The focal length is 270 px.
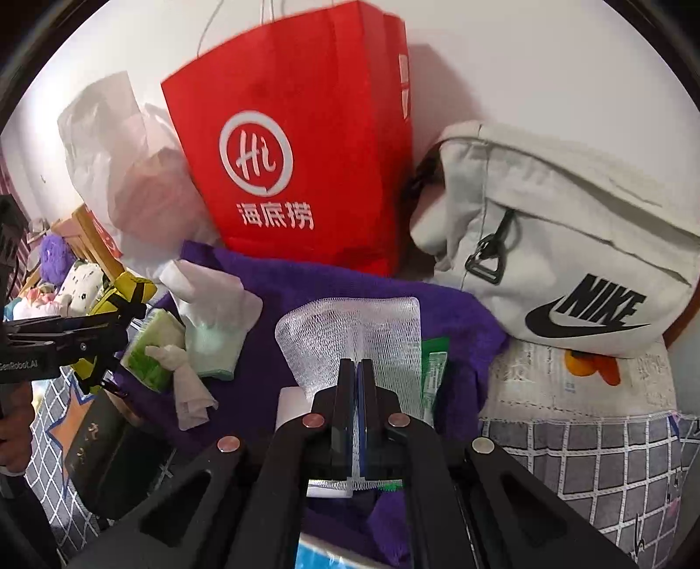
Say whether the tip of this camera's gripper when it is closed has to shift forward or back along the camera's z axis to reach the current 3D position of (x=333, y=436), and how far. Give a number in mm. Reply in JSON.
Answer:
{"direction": "back", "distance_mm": 55}

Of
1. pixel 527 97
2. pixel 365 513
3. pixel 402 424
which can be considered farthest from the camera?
pixel 527 97

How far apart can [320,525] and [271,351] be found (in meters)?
0.164

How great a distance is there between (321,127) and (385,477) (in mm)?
211

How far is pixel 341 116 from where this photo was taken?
0.528ft

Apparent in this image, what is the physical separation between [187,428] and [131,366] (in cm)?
8.2

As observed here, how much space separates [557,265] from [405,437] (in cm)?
17.8

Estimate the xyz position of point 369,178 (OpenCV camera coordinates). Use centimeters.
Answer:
(1.0, -9.2, 19.5)

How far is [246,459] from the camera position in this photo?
64mm

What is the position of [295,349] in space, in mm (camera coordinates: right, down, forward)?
(-34, 30, 149)

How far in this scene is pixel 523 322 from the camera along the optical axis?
20.3 centimetres

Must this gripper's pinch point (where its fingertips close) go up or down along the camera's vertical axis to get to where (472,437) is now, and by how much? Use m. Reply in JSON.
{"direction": "down", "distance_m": 0.056}

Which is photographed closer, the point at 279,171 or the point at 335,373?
the point at 335,373

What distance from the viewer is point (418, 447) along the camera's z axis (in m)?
0.065

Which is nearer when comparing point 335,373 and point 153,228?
point 335,373

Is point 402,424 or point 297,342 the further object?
point 297,342

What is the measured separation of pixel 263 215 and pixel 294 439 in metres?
0.237

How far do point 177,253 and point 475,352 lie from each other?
36.6 centimetres

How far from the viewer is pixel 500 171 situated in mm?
161

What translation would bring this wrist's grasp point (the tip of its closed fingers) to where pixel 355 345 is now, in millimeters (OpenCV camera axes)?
(-1, -11, 12)

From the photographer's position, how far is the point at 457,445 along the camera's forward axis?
0.227 ft

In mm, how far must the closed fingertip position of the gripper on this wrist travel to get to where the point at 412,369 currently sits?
34

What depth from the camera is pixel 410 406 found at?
143 millimetres

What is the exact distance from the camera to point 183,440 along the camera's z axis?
0.568 feet

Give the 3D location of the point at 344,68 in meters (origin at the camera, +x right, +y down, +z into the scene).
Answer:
(-0.008, -0.155, 0.133)

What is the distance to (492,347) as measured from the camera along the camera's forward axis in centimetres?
18.3

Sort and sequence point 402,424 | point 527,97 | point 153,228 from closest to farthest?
point 402,424 < point 527,97 < point 153,228
